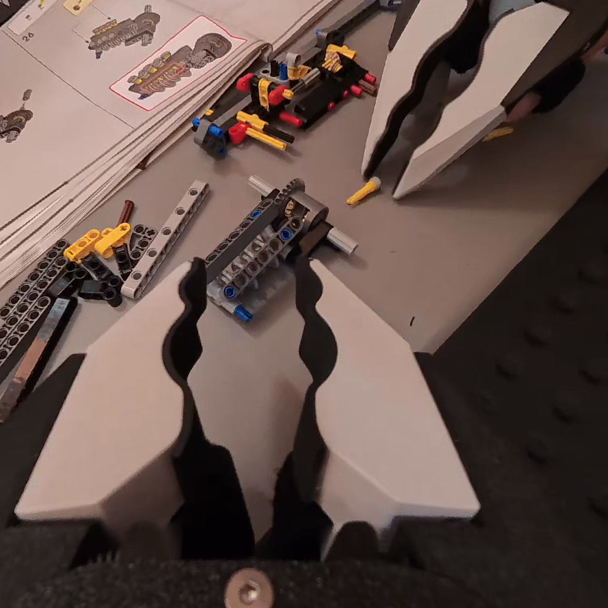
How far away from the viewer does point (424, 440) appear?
0.253ft

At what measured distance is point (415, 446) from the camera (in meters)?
0.08

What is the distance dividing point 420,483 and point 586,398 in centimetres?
13.6

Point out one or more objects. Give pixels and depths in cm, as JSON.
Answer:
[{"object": "open paper instruction booklet", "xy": [64, 120], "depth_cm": 27.6}, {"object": "smooth grey tabletop", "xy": [480, 262], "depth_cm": 22.8}]

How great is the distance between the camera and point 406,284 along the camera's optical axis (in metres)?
0.22

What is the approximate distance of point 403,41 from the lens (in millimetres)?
227

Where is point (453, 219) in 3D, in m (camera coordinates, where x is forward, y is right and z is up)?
(0.242, 0.081, 0.047)

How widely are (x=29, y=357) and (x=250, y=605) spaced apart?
0.600ft

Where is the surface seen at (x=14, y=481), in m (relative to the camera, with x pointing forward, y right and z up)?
(0.061, -0.048, -0.029)

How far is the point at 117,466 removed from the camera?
0.214 feet

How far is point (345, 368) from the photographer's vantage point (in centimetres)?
9.2

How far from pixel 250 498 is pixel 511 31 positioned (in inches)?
9.43

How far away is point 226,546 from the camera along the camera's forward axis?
0.16m

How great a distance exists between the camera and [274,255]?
19.6 centimetres
